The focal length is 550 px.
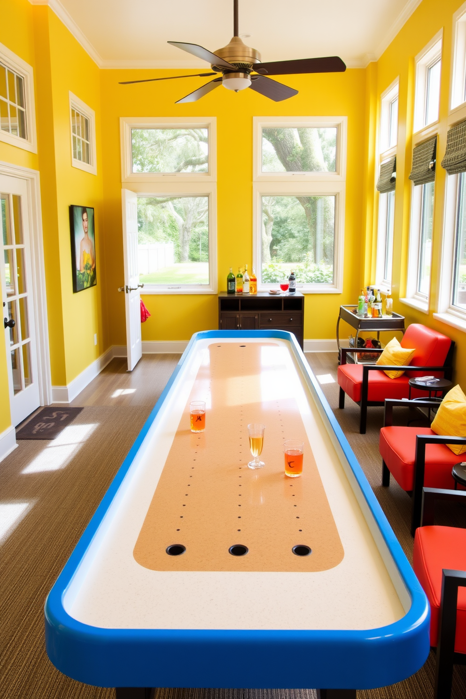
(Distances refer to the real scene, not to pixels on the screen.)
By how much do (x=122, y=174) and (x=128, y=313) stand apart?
1895mm

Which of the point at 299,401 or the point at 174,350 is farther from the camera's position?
the point at 174,350

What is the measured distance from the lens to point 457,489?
294 cm

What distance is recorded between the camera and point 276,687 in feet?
3.77

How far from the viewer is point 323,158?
703cm

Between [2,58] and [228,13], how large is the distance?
223 centimetres

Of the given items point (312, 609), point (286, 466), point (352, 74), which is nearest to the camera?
point (312, 609)

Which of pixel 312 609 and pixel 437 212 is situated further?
pixel 437 212

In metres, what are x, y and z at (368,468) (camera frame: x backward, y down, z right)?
(-3.82, 0.82, 0.93)

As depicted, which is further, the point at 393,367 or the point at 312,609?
the point at 393,367

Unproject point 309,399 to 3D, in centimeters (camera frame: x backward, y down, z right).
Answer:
(-273, 25, 38)

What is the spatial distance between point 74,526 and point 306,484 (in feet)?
5.82

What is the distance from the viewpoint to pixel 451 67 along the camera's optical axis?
421cm

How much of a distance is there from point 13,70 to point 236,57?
252 centimetres

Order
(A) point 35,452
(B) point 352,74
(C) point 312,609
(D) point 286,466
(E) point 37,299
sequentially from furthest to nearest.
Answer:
1. (B) point 352,74
2. (E) point 37,299
3. (A) point 35,452
4. (D) point 286,466
5. (C) point 312,609

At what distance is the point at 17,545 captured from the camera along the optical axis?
2930mm

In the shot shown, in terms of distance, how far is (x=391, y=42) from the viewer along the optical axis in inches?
234

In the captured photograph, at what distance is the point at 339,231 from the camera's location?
281 inches

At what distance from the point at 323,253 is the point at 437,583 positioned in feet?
19.0

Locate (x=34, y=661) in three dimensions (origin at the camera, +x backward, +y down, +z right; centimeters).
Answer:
(-215, 121, -77)

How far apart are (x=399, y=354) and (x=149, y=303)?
3.79 meters

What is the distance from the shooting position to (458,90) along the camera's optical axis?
4.22 m

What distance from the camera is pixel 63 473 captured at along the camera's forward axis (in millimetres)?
3803
